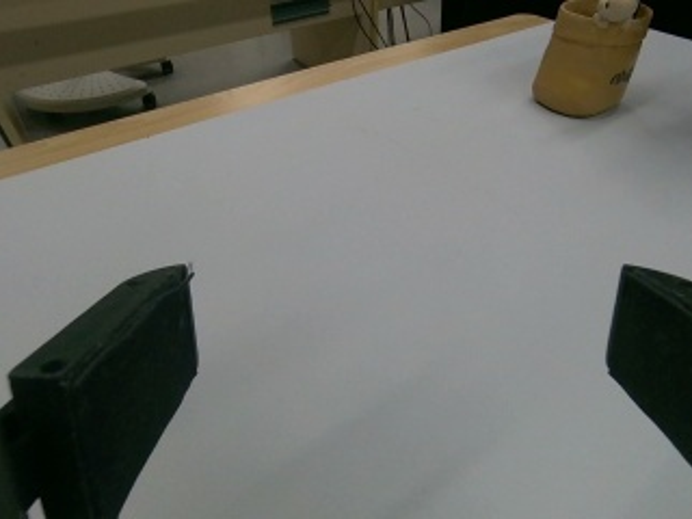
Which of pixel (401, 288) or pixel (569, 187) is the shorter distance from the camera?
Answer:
Pixel (401, 288)
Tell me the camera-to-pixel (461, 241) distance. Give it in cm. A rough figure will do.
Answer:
29 cm
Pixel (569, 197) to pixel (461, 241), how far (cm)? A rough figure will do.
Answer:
9 cm
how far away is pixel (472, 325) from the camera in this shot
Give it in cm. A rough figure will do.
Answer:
24 cm
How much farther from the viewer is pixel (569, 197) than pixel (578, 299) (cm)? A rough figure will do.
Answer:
7 cm
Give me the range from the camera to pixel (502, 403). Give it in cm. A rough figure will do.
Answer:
20 cm
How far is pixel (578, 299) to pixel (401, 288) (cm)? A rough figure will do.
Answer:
9 cm
